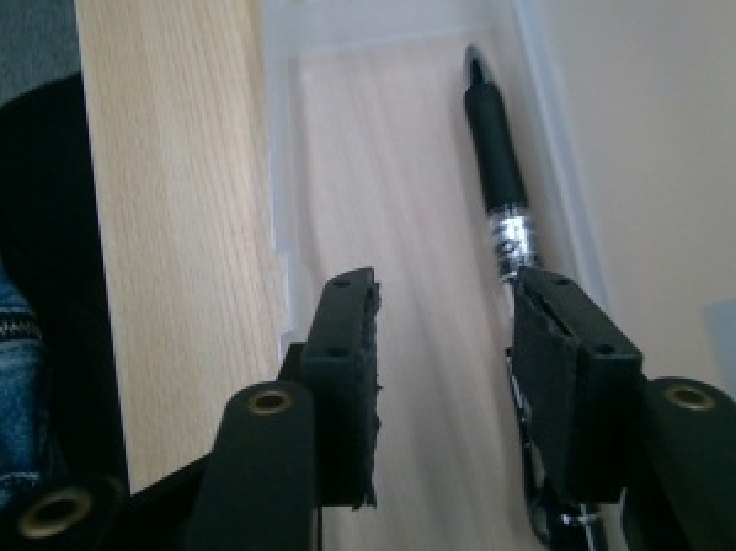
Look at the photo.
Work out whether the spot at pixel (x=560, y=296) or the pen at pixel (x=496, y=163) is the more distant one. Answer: The pen at pixel (x=496, y=163)
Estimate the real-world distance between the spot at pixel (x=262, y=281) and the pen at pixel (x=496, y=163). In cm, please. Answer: Around 7.2 cm
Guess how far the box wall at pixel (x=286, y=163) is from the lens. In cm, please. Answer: Around 16.2 cm
